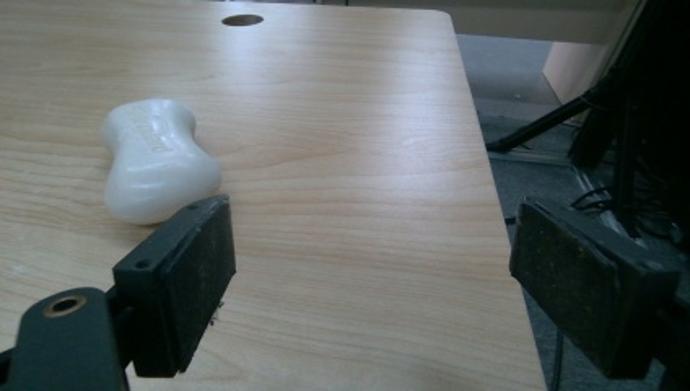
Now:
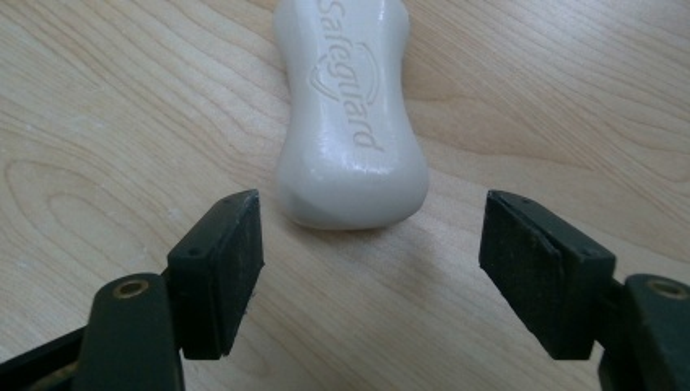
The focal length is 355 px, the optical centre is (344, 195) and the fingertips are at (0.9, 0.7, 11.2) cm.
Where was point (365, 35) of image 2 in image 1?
[157, 113]
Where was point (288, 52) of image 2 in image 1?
[109, 139]
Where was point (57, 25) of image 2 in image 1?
out of view
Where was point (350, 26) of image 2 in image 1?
[147, 112]
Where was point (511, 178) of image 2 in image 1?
[292, 170]
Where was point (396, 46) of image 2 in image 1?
[179, 114]
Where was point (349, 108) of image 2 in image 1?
[148, 140]
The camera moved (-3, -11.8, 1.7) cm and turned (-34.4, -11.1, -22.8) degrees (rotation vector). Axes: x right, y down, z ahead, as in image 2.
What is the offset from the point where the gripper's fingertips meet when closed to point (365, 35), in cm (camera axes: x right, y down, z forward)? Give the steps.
In image 1: (157, 113)
Lens distortion: small
Corrected for the turn = (157, 113) rotated by (34.4, 11.1, 22.8) degrees = (286, -258)
Disparity in y = -258 - 35 = -293 px
Pixels from centre = -258 - 195 = -453 px
Depth = (focal length · move down - pixels from centre · move ahead) / disparity = (355 · (-11.8) - (-453) · 1.7) / (-293) = (-4189 - (-770.1)) / (-293) = -3418.9 / (-293) = 11.7 cm
Right of the camera = (x - centre x) · depth / focal length = (365 - 344) · 11.7 / 355 = 0.7 cm
Down from the camera = (y - centre y) · depth / focal length = (35 - 195) · 11.7 / 355 = -5.3 cm
Offset = (right, down, depth) - fingertips = (0.7, -5.3, 11.7) - (0.9, 0.7, 11.2) = (-0.2, -6.0, 0.5) cm
Between the fingers? no
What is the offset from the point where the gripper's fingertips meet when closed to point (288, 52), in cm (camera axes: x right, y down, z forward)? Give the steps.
In image 1: (109, 139)
Lens distortion: small
Corrected for the turn = (109, 139) rotated by (34.4, 11.1, 22.8) degrees = (222, -228)
Disparity in y = -228 - 52 = -280 px
Pixels from centre = -228 - 195 = -423 px
Depth = (focal length · move down - pixels from centre · move ahead) / disparity = (355 · (-11.8) - (-423) · 1.7) / (-280) = (-4189 - (-719.1)) / (-280) = -3469.9 / (-280) = 12.4 cm
Right of the camera = (x - centre x) · depth / focal length = (288 - 344) · 12.4 / 355 = -2.0 cm
Down from the camera = (y - centre y) · depth / focal length = (52 - 195) · 12.4 / 355 = -5.0 cm
Offset = (right, down, depth) - fingertips = (-2.0, -5.0, 12.4) - (0.9, 0.7, 11.2) = (-2.9, -5.7, 1.2) cm
Between the fingers? no
